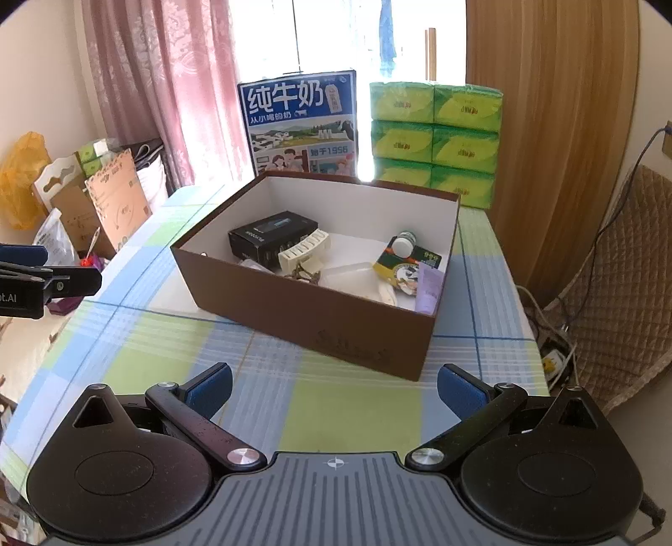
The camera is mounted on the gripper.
Point (284, 43) or point (144, 413): which one is farther away from the camera? Tell me briefly.
That's point (284, 43).
How far off is point (317, 129) from whoever took this picture, in cm? Tell me briefly.
Its depth is about 57.5 cm.
Can you tell how far point (103, 415) is from the camera, in cm? Tell me briefly.
I'd say 6.7 cm.
Straight-line distance, point (103, 415) to point (284, 43), in cm? Tell me briefly.
It's about 179.4 cm.
Is the separation between point (563, 170) and the camera under 100 cm?
Yes
How distant is point (337, 263) from point (510, 360), in cm? Tell me briefly.
Around 30.7 cm, point to point.
Distance of point (337, 263) from the lens, in cm? Tell me briefly.
Roughly 51.8 cm from the viewpoint.
